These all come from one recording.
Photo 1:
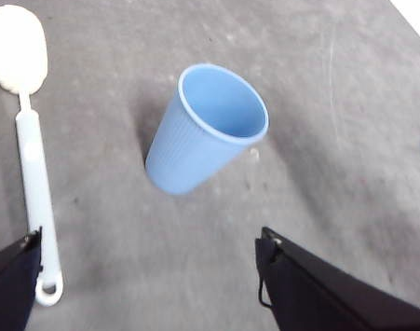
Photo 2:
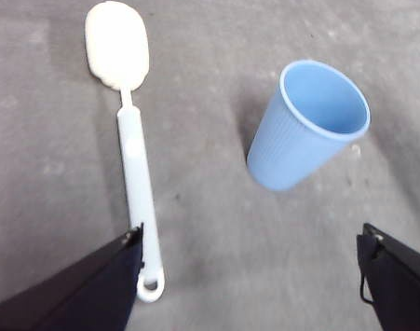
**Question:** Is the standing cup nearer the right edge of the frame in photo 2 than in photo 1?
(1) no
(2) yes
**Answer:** (2)

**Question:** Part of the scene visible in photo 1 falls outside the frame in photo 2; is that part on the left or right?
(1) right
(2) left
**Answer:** (1)

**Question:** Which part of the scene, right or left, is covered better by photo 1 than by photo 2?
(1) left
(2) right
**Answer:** (2)

